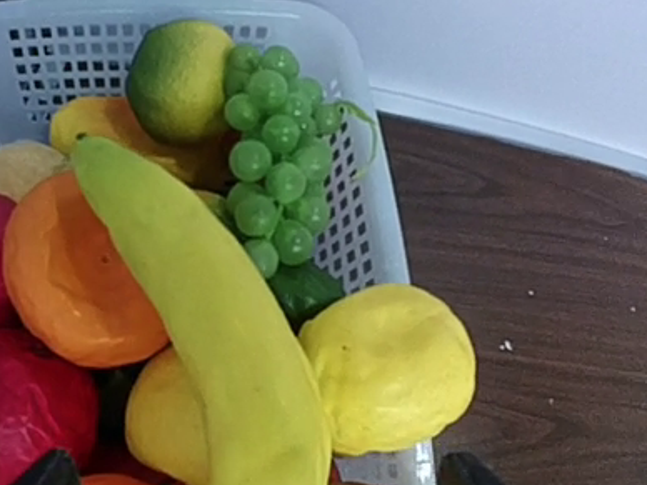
In a depth map coloured red for near and blue for far, would the long yellow mango-like fruit at <240, 352> be bluer than the yellow-green fruit at <180, 59>? no
Scanning the photo from its right edge to its left, does the centre come after or before the yellow-green fruit at <180, 59>? before
If the image is covered over from the bottom upward, is the yellow-green fruit at <180, 59> hidden before the long yellow mango-like fruit at <240, 352>? no
